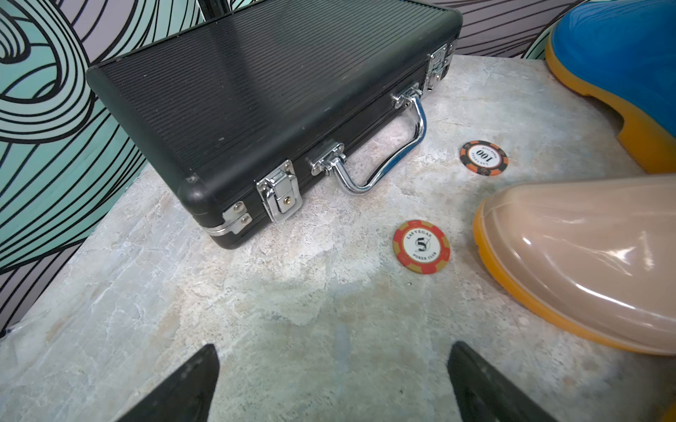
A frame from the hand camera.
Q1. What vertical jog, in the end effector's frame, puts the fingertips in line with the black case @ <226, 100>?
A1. 80 mm up

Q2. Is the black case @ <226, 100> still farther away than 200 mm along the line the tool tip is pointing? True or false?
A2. false

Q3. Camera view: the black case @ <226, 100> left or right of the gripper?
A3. left

